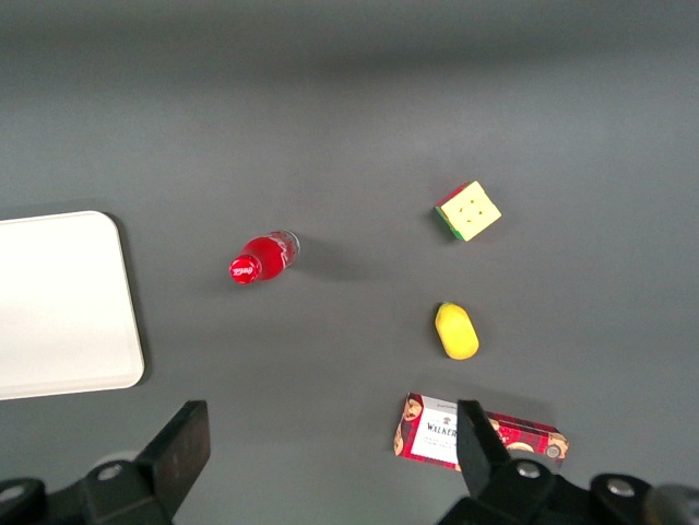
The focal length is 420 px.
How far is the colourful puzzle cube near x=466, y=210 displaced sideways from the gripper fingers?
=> right 15.0 centimetres
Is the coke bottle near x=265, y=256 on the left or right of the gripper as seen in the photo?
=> left
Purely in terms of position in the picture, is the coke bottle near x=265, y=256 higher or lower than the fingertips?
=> higher
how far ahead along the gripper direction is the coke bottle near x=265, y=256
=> 31.5 centimetres
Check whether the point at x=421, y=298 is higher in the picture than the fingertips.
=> yes
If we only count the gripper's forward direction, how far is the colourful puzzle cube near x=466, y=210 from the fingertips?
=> 39.2 centimetres
